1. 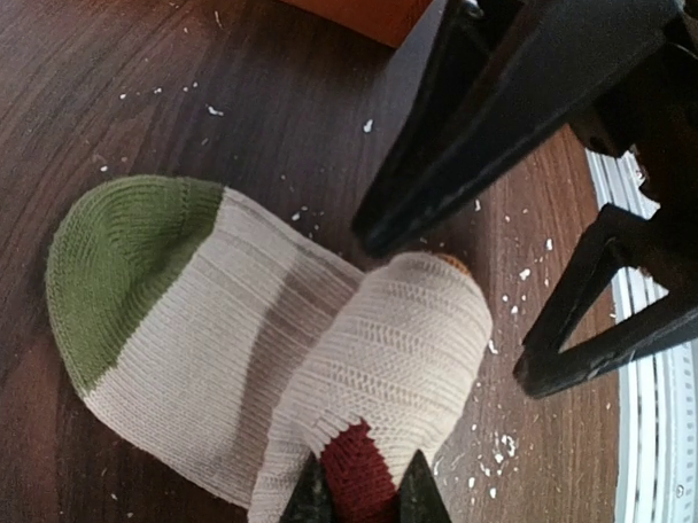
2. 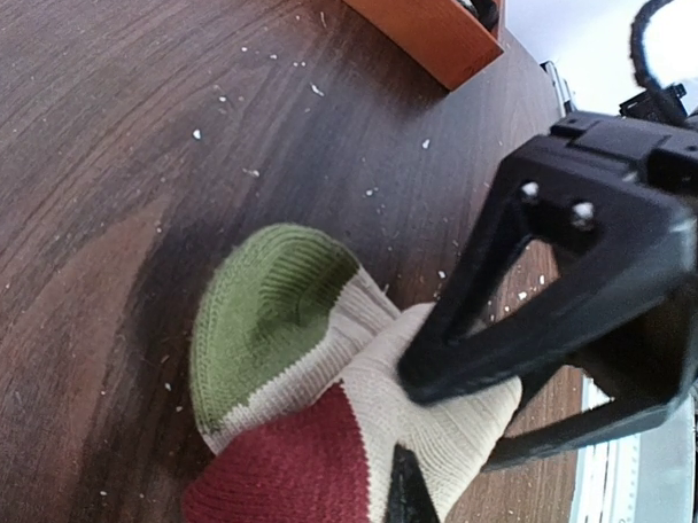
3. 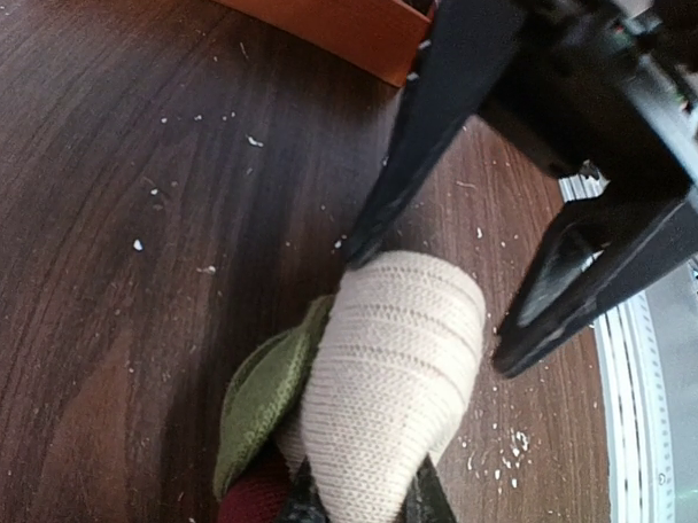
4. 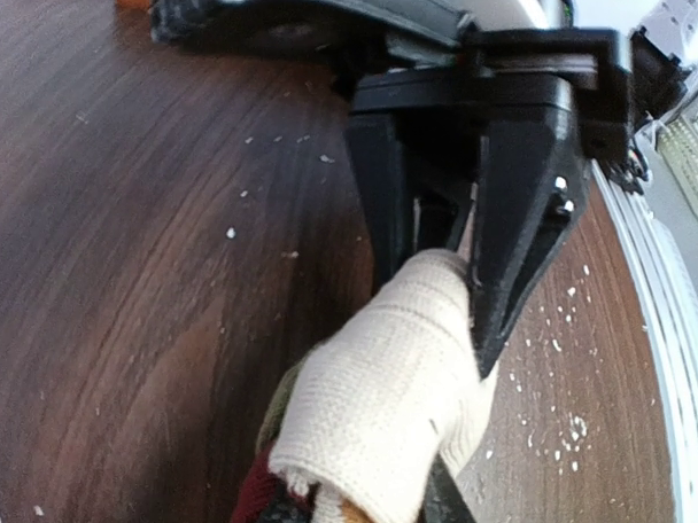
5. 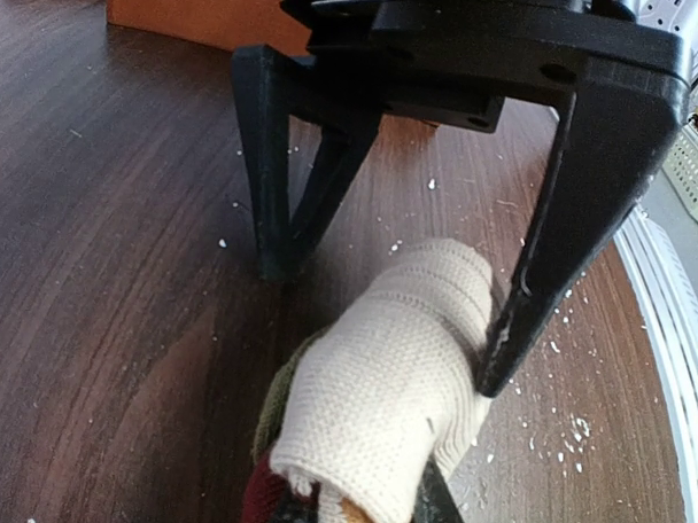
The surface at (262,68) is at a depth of 101 mm.
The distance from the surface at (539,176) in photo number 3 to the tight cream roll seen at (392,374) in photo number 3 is 268 mm.
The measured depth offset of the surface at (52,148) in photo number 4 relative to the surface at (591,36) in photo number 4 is 57 mm.
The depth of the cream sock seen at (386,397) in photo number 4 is 72 mm.
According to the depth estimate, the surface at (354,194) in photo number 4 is 178 mm from the camera.
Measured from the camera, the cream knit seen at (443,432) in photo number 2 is 91 mm away.
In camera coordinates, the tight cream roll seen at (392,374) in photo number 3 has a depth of 78 mm.
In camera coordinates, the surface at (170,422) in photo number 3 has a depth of 96 mm.
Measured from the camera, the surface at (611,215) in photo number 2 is 74 mm away.
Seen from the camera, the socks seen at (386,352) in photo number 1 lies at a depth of 84 mm.
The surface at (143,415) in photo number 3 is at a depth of 93 mm.
